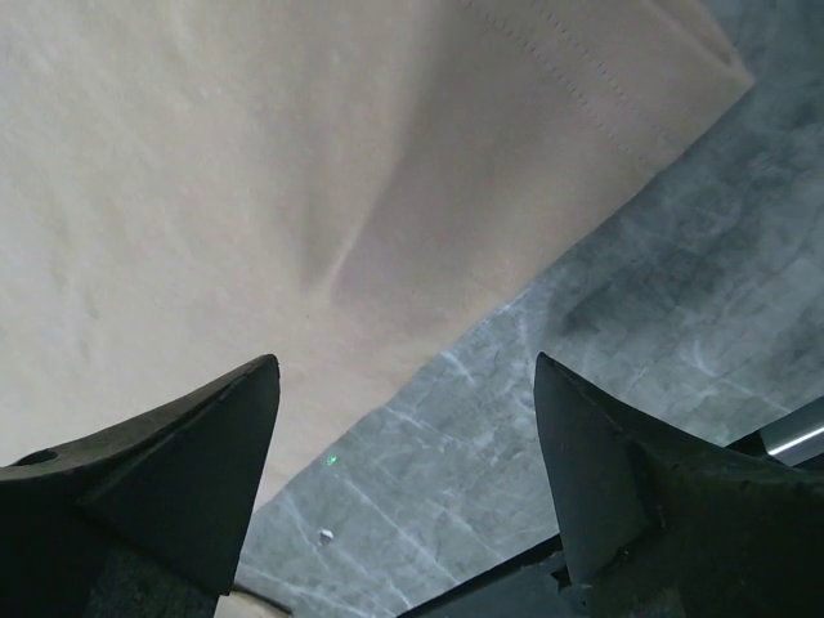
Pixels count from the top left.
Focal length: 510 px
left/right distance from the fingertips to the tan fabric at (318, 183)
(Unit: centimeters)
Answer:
Relative to the jaws, the side-to-side position of the tan fabric at (318, 183) is 2.5 cm left.
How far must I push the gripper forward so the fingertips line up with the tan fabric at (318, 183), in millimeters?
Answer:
Projected onto the approach axis, the distance from the fingertips to the tan fabric at (318, 183) comes to 38 mm.
